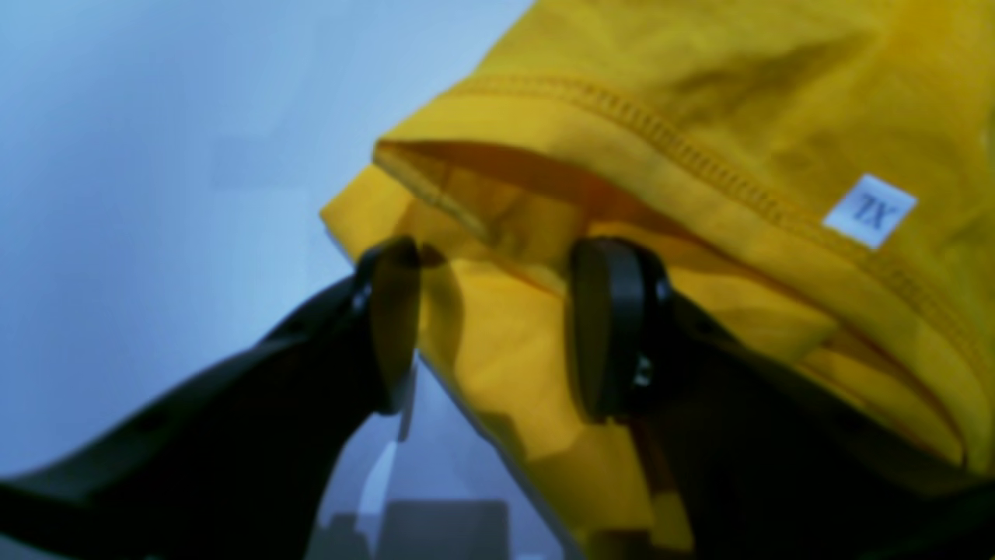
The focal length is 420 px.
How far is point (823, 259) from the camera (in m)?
0.11
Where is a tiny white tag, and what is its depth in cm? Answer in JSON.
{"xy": [875, 204], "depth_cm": 11.3}
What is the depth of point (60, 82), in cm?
13.6
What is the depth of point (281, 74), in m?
0.14
